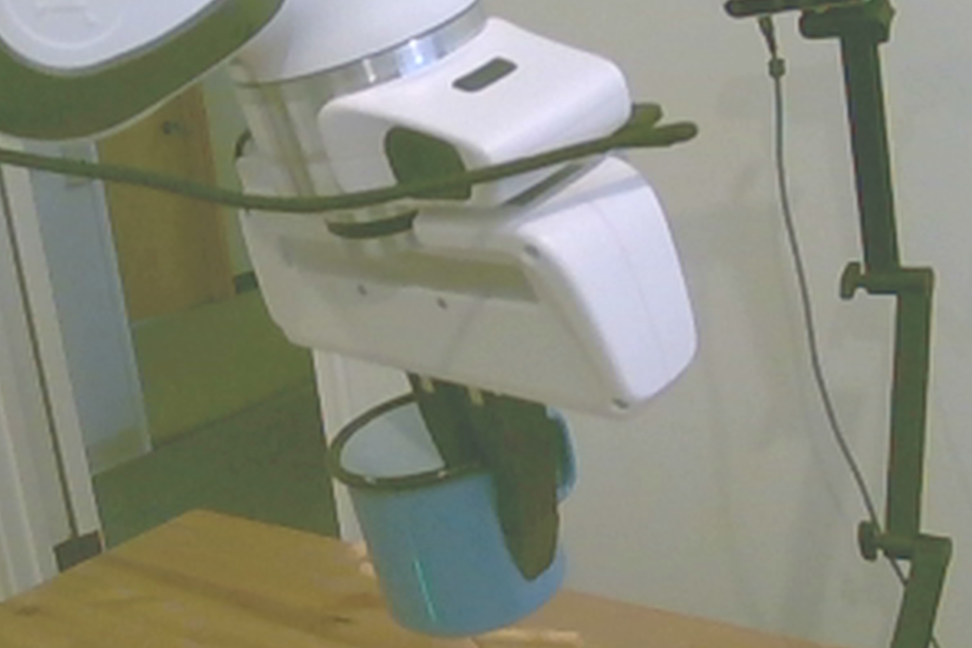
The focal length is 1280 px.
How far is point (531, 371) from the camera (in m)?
0.423
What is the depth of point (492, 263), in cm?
41.4
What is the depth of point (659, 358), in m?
0.395
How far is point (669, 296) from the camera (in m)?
0.396
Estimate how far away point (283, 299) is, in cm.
52.6
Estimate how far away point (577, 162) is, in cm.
38.9
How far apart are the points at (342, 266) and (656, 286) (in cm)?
13.3
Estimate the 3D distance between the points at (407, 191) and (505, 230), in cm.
3.4
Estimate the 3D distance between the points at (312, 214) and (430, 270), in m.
0.059
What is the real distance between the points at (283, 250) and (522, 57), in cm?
14.6
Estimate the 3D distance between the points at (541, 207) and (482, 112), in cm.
3.3
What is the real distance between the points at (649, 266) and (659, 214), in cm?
1.7
